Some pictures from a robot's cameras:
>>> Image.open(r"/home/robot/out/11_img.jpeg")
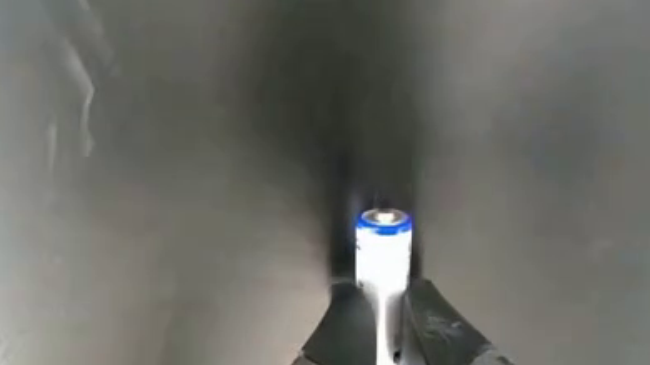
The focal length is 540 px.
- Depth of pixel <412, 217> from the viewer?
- 4.4 inches.
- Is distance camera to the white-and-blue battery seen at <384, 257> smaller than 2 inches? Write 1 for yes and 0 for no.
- 0
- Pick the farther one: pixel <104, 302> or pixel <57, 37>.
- Pixel <104, 302>, I'd say.
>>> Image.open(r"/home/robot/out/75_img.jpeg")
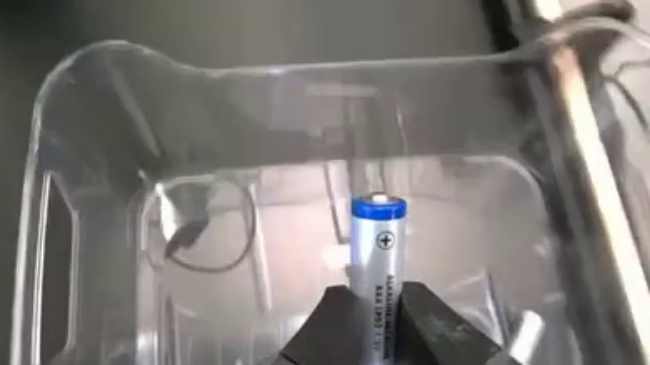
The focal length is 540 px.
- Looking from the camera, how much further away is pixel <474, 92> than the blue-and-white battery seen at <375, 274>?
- Pixel <474, 92> sits 9.6 inches further back.
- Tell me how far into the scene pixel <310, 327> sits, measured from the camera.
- Somewhere near 3.3 inches.
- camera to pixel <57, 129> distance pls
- That's 8.2 inches.
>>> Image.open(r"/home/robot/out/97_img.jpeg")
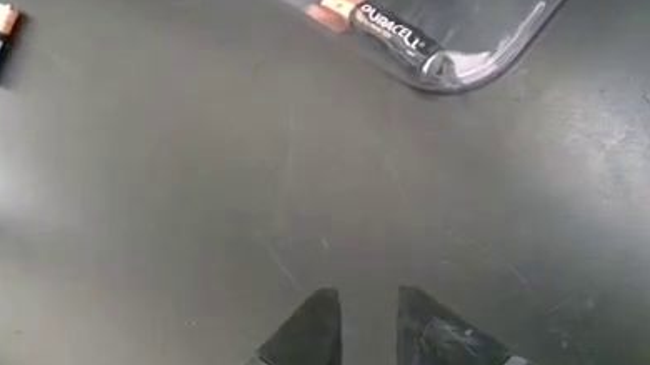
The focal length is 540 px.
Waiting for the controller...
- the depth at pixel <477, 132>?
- 7.2 inches, roughly.
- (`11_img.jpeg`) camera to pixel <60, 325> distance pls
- 4.6 inches, roughly.
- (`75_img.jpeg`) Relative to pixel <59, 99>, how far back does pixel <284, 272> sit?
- Pixel <284, 272> is 3.1 inches farther back.
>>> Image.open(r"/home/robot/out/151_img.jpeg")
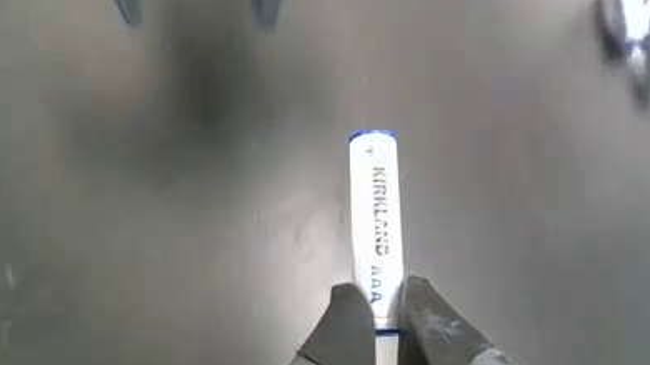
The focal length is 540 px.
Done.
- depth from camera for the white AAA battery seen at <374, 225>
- Somewhere near 4.3 inches.
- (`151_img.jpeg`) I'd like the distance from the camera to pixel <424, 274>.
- Its depth is about 9.1 inches.
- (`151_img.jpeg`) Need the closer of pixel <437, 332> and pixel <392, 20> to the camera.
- Pixel <437, 332> is nearer.
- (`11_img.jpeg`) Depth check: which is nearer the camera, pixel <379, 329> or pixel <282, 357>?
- Pixel <379, 329> is in front.
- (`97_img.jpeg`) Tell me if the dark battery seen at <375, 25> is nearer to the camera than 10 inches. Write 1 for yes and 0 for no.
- 1
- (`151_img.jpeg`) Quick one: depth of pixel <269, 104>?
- Somewhere near 9.9 inches.
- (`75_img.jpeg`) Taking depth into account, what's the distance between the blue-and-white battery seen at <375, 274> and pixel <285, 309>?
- Roughly 7.4 inches.
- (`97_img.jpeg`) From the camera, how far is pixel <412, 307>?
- Somewhere near 3.9 inches.
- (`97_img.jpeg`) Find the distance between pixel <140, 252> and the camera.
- Approximately 9.4 inches.
